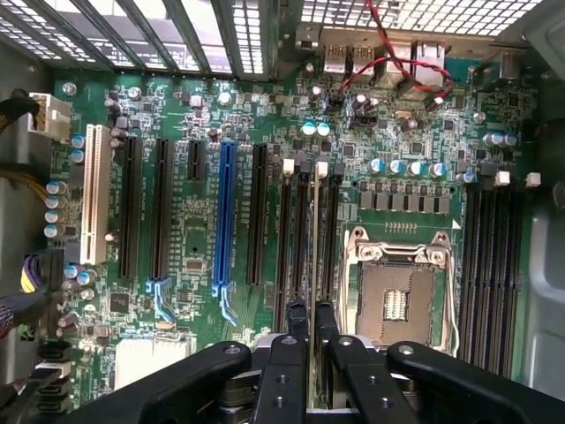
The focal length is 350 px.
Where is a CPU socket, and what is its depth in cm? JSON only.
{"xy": [397, 292], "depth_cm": 23.1}
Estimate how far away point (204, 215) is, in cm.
22.8
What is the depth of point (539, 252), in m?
0.231
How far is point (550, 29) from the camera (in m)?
0.171
